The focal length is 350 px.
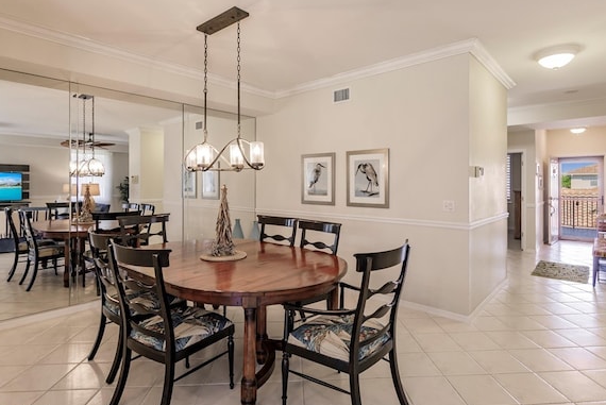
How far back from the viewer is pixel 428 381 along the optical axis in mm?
2344

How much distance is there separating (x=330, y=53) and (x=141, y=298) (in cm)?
284

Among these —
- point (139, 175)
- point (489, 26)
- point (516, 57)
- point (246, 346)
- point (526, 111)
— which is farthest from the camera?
point (526, 111)

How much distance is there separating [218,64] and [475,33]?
261 cm

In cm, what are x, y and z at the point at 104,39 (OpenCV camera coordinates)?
(-181, -149, 320)

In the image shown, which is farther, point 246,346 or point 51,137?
point 51,137

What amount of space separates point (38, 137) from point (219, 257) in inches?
118

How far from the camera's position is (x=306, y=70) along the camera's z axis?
4.07m

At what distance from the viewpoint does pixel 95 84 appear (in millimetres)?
3545

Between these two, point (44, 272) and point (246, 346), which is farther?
point (44, 272)

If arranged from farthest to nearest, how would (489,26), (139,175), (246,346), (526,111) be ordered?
(526,111), (139,175), (489,26), (246,346)

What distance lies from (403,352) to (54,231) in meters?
3.64

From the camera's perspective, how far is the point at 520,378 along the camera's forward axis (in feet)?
7.69

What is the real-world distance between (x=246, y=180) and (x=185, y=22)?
2789 mm

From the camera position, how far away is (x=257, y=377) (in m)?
2.24

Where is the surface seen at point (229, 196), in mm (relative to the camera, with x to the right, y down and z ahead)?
(-1162, -103, 5508)

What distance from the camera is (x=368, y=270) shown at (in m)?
1.68

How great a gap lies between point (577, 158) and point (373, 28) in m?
7.75

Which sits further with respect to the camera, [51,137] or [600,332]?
[51,137]

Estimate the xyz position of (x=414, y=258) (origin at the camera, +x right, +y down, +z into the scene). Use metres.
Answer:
(1.21, 0.61, 3.71)

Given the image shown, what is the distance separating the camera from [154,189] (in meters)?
4.77

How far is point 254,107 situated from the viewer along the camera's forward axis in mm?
4838

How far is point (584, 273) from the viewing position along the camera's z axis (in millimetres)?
5026
